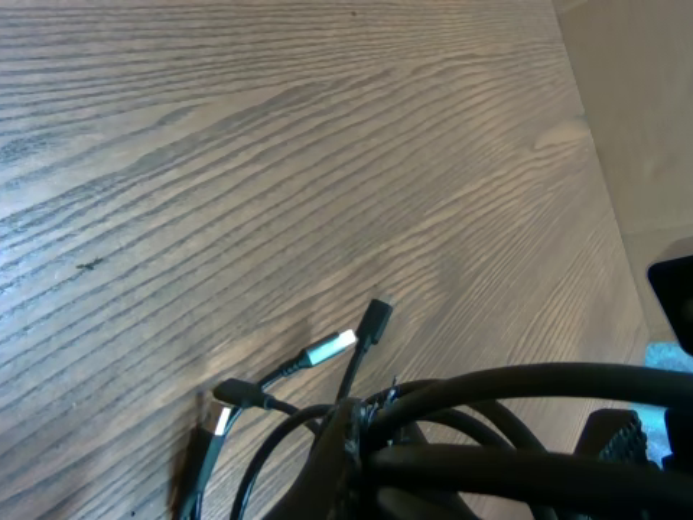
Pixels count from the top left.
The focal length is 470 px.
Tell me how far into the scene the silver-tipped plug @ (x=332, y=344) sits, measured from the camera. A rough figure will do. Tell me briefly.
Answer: The camera is separated from the silver-tipped plug @ (x=332, y=344) by 29 cm.
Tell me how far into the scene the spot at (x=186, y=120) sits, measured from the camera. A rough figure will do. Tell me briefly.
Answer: The camera is separated from the spot at (x=186, y=120) by 25 cm.
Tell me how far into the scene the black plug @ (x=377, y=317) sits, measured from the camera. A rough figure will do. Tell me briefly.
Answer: The camera is separated from the black plug @ (x=377, y=317) by 32 cm.
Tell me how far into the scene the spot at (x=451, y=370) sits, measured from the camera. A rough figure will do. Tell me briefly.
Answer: The camera is separated from the spot at (x=451, y=370) by 38 cm.
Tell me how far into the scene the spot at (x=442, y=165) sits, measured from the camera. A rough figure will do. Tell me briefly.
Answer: The camera is separated from the spot at (x=442, y=165) by 42 cm.
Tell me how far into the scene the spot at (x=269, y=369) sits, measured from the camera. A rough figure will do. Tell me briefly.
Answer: The camera is separated from the spot at (x=269, y=369) by 26 cm.
